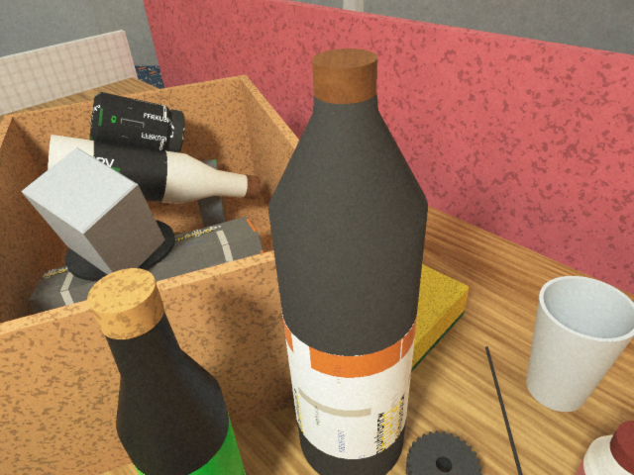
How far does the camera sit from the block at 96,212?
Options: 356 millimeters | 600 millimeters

356 millimeters

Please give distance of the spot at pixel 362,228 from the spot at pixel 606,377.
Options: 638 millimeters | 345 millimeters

345 millimeters

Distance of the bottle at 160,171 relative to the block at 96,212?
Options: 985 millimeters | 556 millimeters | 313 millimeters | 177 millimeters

177 millimeters

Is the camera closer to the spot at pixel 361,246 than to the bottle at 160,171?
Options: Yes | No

Yes

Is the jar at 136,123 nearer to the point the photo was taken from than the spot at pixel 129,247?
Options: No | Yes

No

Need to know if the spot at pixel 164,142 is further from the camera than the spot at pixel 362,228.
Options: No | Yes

Yes

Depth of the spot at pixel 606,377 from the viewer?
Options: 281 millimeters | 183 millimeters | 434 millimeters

434 millimeters

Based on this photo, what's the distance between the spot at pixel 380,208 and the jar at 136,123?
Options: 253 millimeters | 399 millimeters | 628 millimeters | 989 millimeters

399 millimeters

